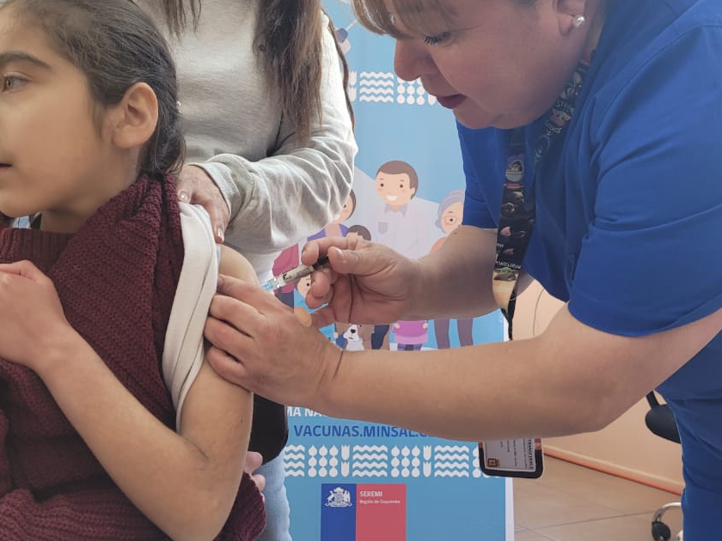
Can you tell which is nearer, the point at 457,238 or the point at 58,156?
the point at 58,156

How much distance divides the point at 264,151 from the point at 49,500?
25.4 inches

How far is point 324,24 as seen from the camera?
53.4 inches

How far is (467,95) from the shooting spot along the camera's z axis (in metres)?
1.05

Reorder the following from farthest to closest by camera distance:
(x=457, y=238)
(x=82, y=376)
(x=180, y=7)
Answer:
(x=457, y=238) > (x=180, y=7) > (x=82, y=376)

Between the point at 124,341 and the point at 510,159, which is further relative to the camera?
the point at 510,159

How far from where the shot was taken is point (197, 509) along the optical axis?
85 cm

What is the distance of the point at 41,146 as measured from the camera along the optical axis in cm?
91

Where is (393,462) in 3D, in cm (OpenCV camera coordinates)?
(11, 65, 273)

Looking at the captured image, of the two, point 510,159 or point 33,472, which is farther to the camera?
point 510,159

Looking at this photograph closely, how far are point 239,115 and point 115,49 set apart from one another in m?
0.28

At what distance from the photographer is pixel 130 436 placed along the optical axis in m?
0.83

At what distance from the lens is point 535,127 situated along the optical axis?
1.17m

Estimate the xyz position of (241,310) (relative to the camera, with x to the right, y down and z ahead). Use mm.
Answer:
(-137, 45, 907)

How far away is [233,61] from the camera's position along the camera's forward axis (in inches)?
47.4

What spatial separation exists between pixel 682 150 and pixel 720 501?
27.1 inches

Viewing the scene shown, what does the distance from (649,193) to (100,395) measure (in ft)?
1.98

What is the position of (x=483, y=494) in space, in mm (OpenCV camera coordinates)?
(413, 760, 2760)

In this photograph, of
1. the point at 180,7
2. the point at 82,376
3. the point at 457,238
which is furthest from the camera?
the point at 457,238

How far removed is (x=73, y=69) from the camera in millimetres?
936

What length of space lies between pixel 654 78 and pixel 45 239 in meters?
0.72

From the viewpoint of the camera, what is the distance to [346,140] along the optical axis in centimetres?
134

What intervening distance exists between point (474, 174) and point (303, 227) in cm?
35
